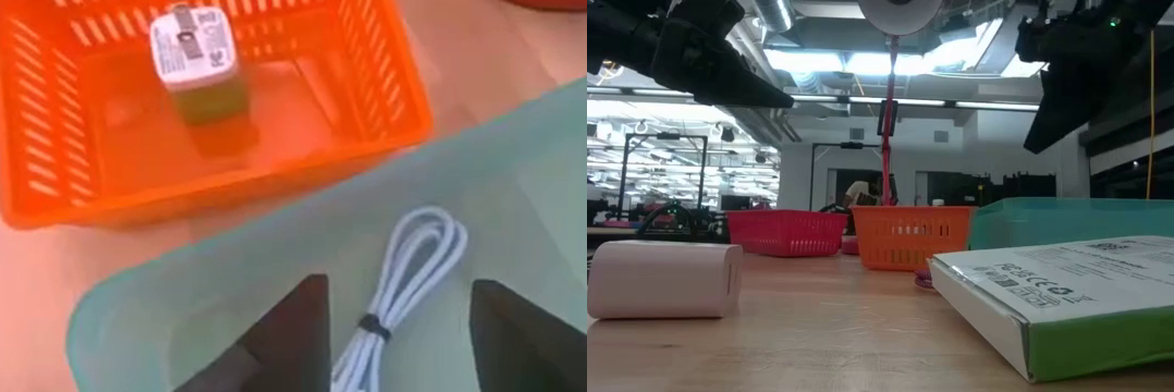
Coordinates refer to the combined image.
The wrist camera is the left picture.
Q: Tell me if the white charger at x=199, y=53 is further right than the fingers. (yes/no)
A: no
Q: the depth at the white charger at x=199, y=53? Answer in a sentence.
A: It's about 226 mm away.
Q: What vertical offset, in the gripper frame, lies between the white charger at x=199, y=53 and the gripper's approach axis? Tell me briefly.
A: Estimate: 40 mm up.
